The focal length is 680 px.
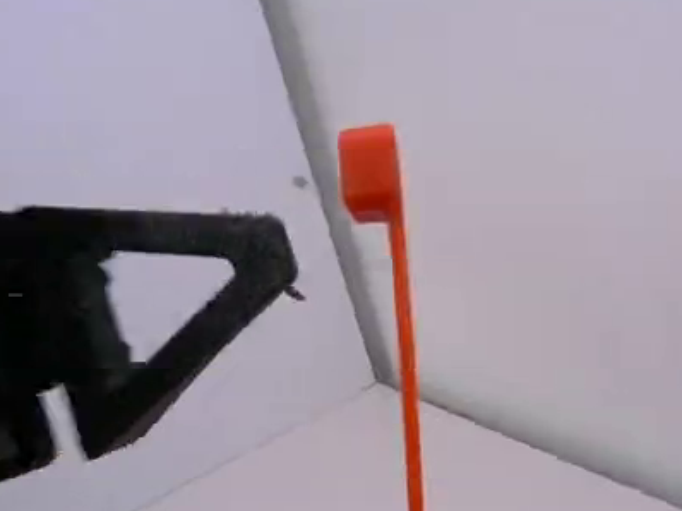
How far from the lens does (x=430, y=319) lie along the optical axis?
0.82 meters

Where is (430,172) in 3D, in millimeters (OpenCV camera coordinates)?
(98, -88, 729)

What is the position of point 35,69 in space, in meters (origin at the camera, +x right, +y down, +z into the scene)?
(-0.310, -0.188, 0.748)

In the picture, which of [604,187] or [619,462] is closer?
[604,187]

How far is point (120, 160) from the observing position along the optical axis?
2.593 feet

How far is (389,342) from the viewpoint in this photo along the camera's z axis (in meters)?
0.93

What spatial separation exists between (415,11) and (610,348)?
372 millimetres

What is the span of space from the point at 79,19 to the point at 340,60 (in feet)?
0.91

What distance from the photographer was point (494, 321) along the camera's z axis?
71.2 centimetres

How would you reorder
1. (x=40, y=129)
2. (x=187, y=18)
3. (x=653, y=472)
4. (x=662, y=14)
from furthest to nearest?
(x=187, y=18) > (x=40, y=129) > (x=653, y=472) > (x=662, y=14)

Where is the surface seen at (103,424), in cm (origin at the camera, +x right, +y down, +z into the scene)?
(-5.9, 4.2, 17.2)

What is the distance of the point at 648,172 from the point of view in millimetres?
493

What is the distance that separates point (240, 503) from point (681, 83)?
0.61 m

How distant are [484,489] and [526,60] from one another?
403 mm

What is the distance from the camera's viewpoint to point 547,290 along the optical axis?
2.055 feet

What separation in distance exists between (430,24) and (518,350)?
13.23 inches

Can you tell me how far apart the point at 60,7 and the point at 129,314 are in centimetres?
32.9

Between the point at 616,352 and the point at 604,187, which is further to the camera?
the point at 616,352

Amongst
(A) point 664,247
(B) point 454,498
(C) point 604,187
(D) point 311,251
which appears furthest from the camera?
(D) point 311,251

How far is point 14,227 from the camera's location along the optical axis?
0.607 ft

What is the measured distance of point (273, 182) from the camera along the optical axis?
2.882ft

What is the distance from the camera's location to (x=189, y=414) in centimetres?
83.6

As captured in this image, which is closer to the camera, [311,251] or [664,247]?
[664,247]
